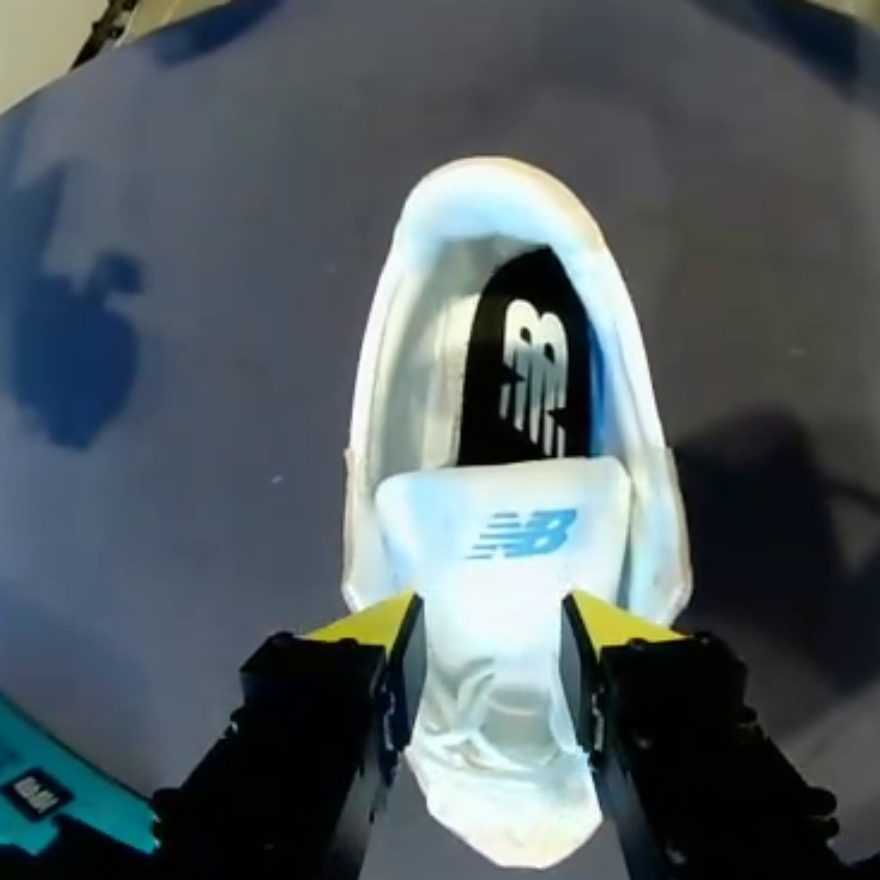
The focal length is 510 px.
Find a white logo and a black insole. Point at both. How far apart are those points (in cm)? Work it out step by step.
White logo: pixel (533, 334), depth: about 17.9 cm
Black insole: pixel (528, 406), depth: about 17.9 cm
Offset in the image plane: about 2.6 cm
Depth offset = 17.9 - 17.9 = 0.0 cm
Straight-line distance = sqrt(offset in the image plane^2 + depth offset^2) = sqrt(2.6^2 + 0.0^2) = 2.6 cm
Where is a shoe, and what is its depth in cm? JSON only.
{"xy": [485, 389], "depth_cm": 18.0}
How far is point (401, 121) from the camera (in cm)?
24.8
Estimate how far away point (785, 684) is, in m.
0.203
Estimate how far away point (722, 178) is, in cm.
22.9
